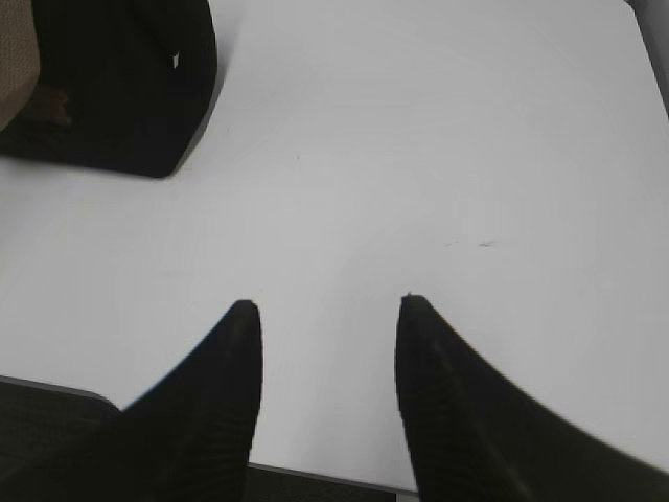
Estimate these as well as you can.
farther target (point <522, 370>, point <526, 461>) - Point <522, 370>.
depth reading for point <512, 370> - 34cm.
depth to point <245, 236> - 39cm.
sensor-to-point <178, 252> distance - 38cm.
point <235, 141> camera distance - 44cm.
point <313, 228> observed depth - 39cm.
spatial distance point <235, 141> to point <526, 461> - 41cm.
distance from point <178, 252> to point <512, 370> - 25cm.
